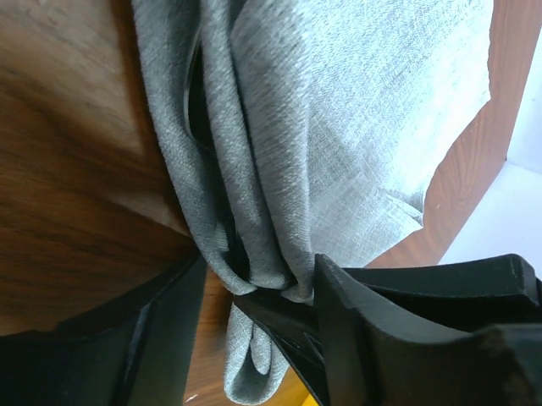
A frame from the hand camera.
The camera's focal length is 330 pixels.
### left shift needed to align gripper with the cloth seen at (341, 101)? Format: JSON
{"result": false}

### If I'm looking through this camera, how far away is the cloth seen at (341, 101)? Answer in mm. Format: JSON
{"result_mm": 159}

